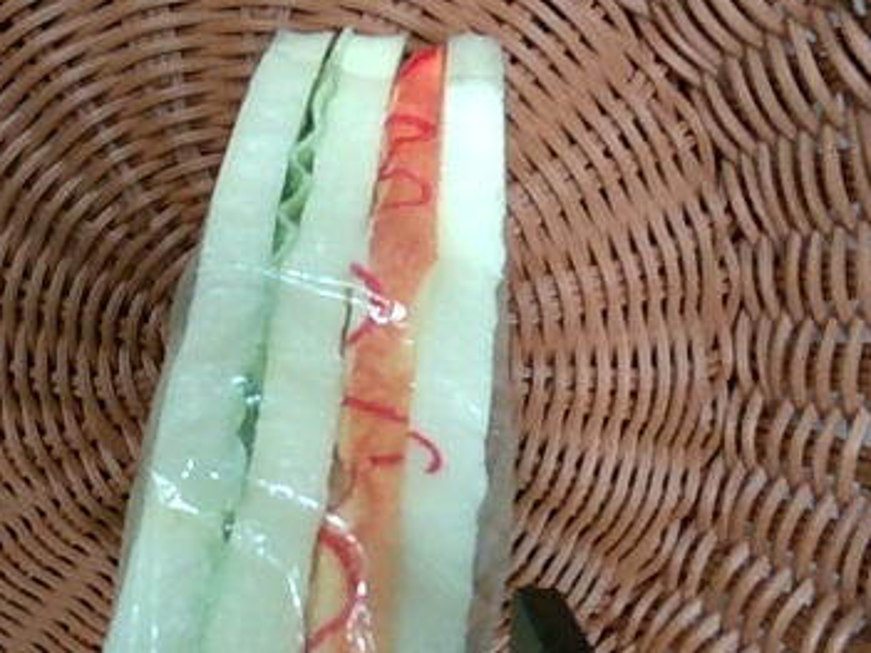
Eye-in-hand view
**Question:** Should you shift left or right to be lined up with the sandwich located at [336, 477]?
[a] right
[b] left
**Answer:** a

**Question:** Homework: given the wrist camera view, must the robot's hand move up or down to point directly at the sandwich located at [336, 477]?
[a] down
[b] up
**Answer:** b

